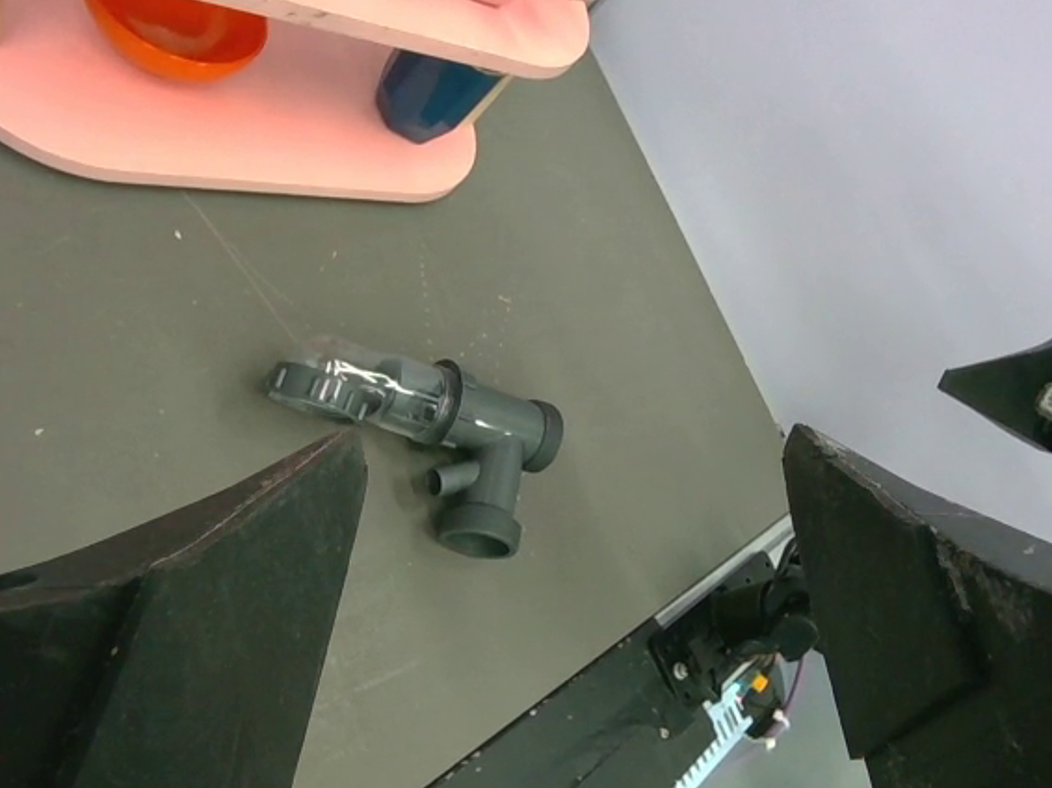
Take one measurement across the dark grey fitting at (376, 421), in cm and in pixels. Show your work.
Real size ≈ 19.1 cm
Edges: (270, 374), (519, 485)
Apparent size = √((519 − 270)² + (485 − 374)²) = 273 px
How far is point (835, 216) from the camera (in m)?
0.82
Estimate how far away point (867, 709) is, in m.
0.11
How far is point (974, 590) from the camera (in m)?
0.08
